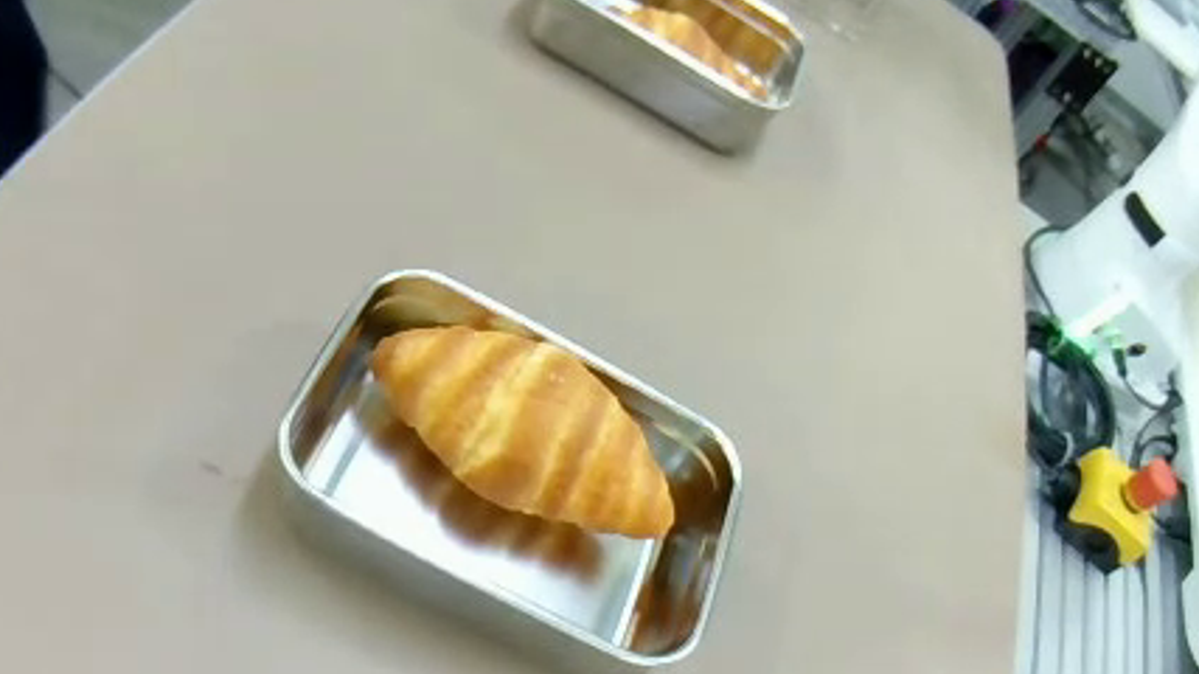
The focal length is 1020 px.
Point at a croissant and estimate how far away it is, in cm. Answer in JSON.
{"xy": [504, 405], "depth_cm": 42.2}
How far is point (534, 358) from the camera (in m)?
0.429
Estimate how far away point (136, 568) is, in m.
0.391
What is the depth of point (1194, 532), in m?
0.798
